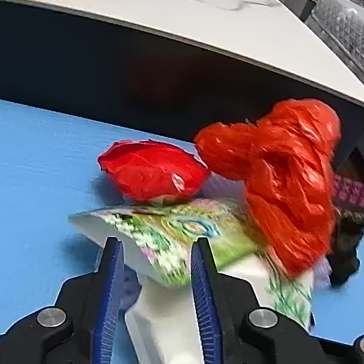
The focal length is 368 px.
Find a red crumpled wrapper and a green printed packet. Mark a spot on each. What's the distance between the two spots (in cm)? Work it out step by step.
Red crumpled wrapper: pixel (151, 170), depth ~ 24.0 cm
Green printed packet: pixel (175, 233), depth ~ 17.5 cm
Offset across the image ~ 3.1 cm
Depth offset = 24.0 - 17.5 = 6.5 cm
Total distance = sqrt(offset across the image**2 + depth offset**2) = sqrt(3.1**2 + 6.5**2) = 7.2 cm
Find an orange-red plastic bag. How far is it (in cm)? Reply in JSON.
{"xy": [284, 167], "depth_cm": 19.6}
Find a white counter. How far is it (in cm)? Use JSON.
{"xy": [158, 0], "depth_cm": 34.9}
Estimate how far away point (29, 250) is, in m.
0.210
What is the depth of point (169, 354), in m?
0.158
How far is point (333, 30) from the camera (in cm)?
129.5
